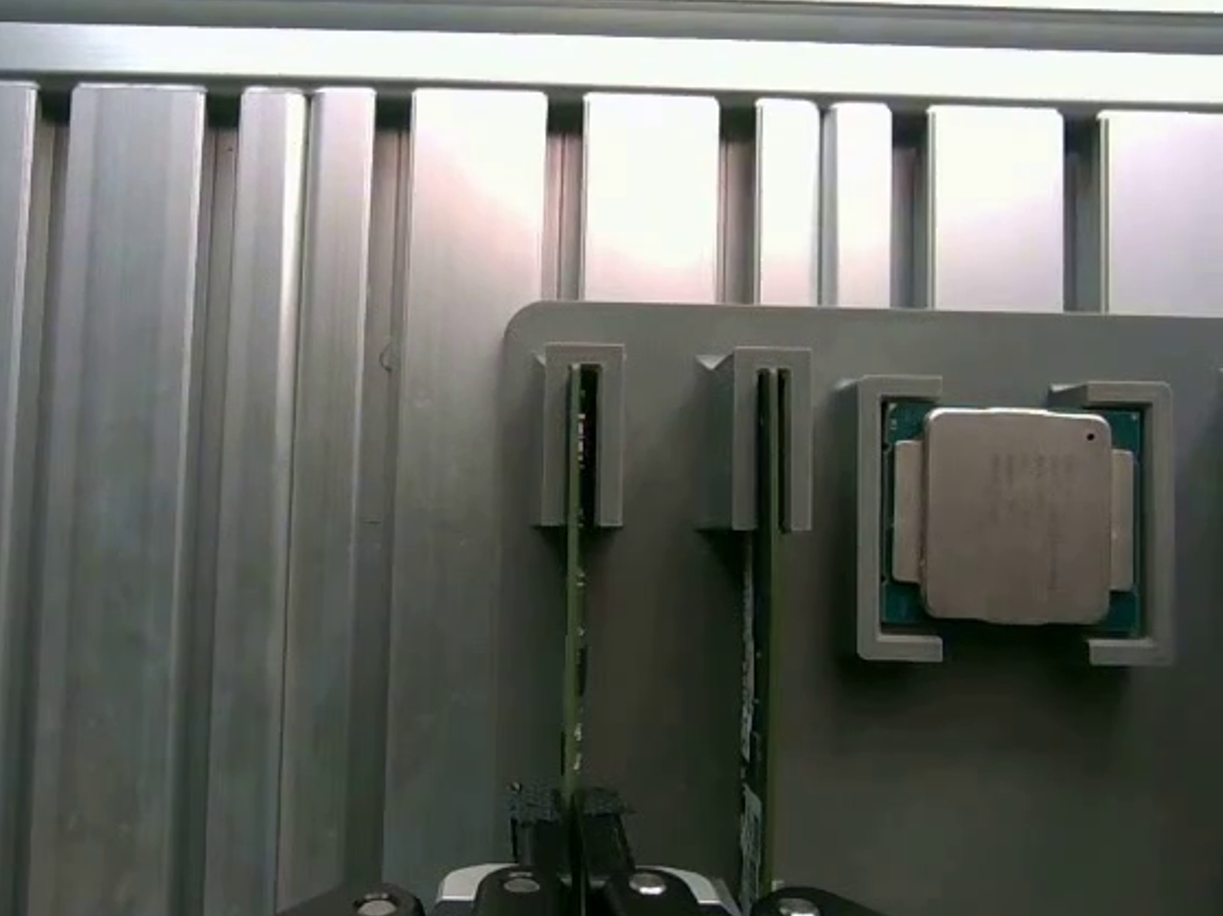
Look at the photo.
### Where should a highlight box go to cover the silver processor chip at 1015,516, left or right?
Right

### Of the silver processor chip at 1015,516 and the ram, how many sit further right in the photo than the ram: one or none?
One

